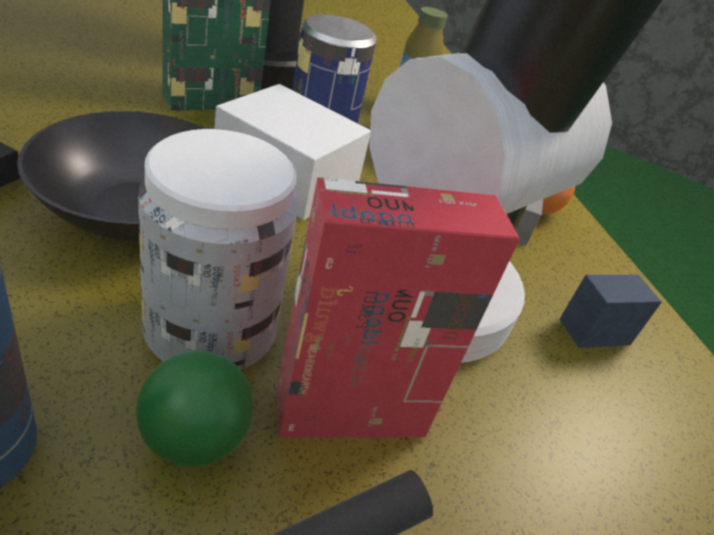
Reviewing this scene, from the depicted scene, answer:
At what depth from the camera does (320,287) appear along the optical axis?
27.5 cm

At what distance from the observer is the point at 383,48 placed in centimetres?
88.5

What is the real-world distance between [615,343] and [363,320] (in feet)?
0.885

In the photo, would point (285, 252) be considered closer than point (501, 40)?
No

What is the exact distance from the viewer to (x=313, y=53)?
0.569 m

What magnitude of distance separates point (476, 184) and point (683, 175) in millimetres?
2980

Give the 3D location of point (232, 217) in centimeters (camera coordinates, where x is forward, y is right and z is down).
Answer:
(29.7, -6.2, -2.5)

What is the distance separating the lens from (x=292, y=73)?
0.693 m

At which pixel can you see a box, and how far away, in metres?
(386, 306), 0.290 metres

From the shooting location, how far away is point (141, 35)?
0.744 meters

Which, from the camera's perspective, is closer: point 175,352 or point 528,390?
point 175,352

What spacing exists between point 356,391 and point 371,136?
0.159m

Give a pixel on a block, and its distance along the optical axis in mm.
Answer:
(609, 310), 440 mm

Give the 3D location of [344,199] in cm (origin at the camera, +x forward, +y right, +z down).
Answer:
(26.7, -0.5, -3.0)

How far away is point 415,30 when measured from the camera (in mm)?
666

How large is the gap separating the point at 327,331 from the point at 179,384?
7.7cm

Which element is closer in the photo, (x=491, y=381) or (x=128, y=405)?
(x=128, y=405)

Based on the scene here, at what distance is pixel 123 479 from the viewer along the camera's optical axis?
1.025ft

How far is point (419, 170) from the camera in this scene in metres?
0.358
